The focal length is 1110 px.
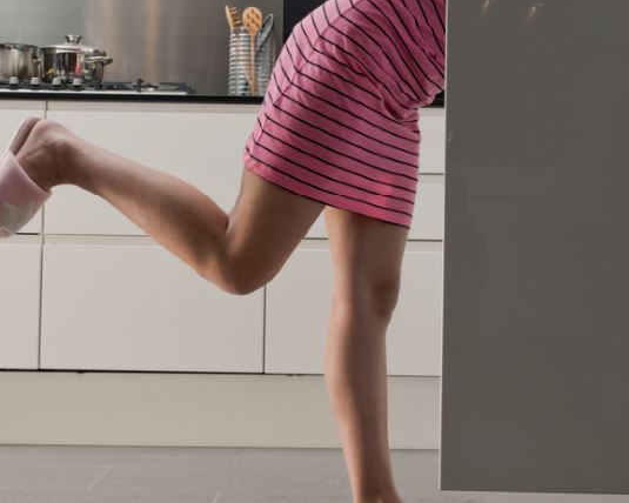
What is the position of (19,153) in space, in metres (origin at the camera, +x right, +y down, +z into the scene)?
(-0.45, -0.15, 1.68)

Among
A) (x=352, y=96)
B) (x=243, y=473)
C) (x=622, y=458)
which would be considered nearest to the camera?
(x=622, y=458)

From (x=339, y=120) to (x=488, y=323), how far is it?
0.48 meters

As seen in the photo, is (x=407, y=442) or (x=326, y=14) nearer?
(x=326, y=14)

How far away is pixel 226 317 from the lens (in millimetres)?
2806

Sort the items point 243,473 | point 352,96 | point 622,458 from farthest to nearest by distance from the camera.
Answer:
point 243,473
point 352,96
point 622,458

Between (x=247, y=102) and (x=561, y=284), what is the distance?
1.69 meters

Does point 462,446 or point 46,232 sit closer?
point 462,446

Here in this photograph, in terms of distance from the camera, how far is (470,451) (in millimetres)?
1250

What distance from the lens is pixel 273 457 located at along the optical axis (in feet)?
8.85

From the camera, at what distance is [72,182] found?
170 centimetres

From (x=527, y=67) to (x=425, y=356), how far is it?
1662mm

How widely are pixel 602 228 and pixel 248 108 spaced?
66.7 inches

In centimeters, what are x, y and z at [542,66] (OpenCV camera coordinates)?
(25, -21, 121)

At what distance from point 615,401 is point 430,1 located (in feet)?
2.13

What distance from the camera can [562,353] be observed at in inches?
48.7

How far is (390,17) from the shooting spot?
5.19 feet

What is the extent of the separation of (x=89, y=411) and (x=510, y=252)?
6.04 feet

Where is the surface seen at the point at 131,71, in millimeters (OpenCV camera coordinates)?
(-591, -581, 3548)

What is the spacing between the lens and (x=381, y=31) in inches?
62.5

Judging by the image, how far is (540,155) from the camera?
4.01 feet

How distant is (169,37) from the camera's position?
3.55m

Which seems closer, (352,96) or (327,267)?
(352,96)
